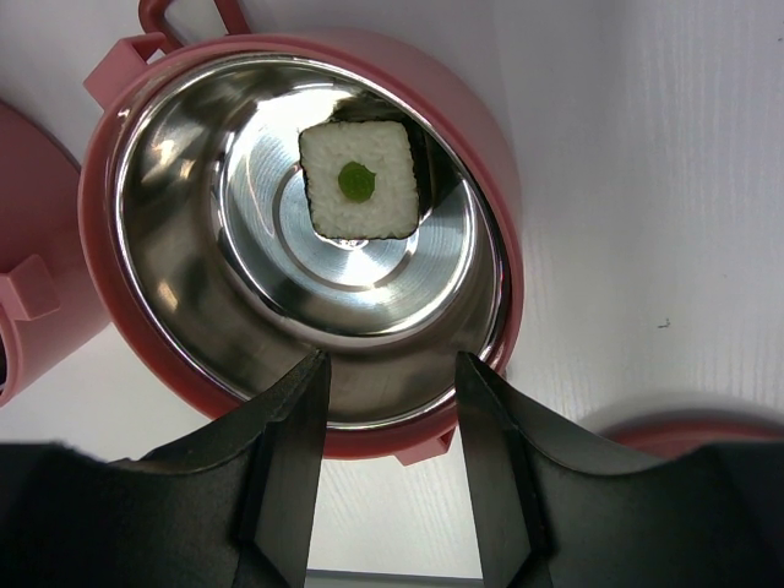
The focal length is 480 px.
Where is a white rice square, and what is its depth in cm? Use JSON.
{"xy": [374, 143], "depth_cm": 15.9}
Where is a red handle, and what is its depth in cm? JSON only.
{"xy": [153, 21], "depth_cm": 17.7}
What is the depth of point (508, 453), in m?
0.081
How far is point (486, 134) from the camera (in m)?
0.144
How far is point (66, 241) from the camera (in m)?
0.205
